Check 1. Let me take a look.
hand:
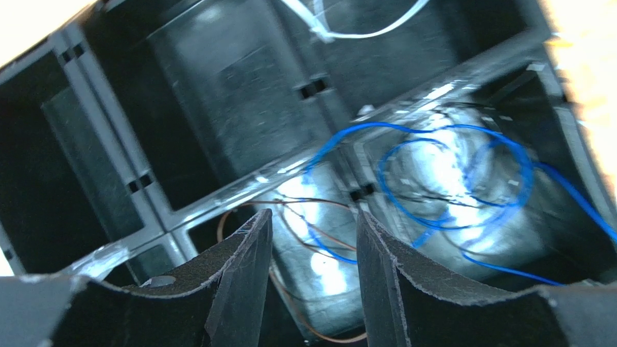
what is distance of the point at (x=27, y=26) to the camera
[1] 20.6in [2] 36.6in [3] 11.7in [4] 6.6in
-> 3
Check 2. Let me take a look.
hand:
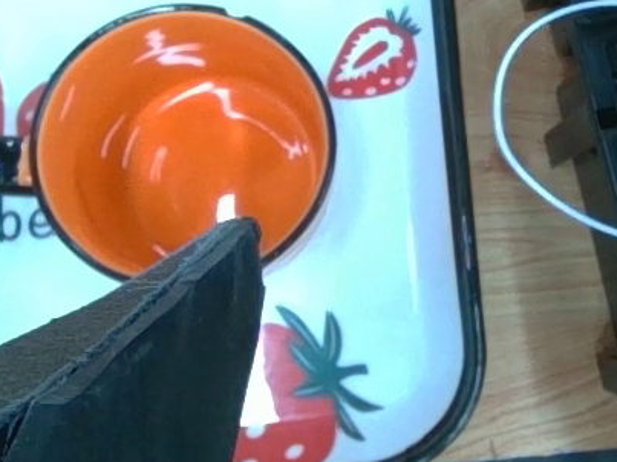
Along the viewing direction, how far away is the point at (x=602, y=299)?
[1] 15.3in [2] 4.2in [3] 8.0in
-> 1
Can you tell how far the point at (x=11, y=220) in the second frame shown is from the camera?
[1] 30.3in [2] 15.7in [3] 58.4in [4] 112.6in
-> 2
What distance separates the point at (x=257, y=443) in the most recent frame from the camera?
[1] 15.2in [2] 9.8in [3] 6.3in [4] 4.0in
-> 1
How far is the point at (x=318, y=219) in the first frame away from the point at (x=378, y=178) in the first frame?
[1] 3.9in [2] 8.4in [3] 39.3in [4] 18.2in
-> 1
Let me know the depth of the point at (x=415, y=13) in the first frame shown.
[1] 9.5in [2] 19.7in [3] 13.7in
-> 1
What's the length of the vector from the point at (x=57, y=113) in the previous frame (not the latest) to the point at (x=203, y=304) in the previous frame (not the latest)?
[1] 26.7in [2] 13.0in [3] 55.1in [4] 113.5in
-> 2
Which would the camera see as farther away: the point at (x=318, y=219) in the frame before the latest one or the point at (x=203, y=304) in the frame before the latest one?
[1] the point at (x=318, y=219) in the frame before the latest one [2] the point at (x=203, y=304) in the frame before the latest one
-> 1
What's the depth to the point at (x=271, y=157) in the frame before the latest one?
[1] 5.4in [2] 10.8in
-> 2
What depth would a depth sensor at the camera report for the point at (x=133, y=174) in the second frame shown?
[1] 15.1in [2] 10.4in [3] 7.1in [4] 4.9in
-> 1
